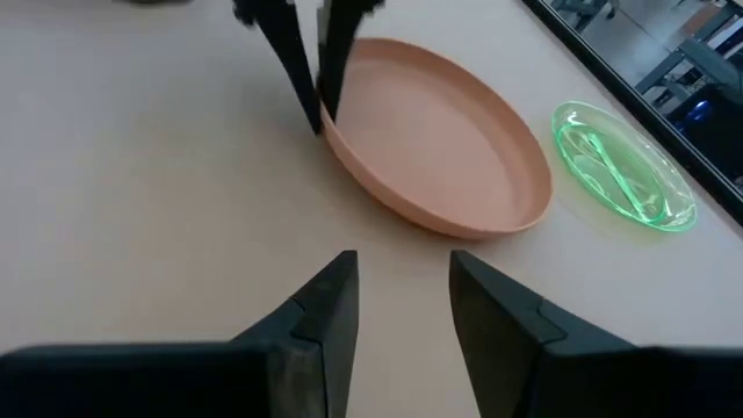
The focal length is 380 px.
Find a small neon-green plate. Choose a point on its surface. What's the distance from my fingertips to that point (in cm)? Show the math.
Where the fingertips would meet: pixel (408, 274), depth ≈ 10.9 cm
Small neon-green plate: pixel (620, 167), depth ≈ 36.9 cm
Ahead = object depth − fingertip depth = 36.9 − 10.9 = 26.0 cm
Right of the fingertips ≈ 23.4 cm
Down from the fingertips ≈ -6.0 cm
Distance = √(ahead² + right² + down²) = √(26.0² + 23.4² + (-6.0)²) = 35.5 cm
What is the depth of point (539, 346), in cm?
6.2
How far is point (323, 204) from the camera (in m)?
0.216
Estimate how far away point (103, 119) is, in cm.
19.7
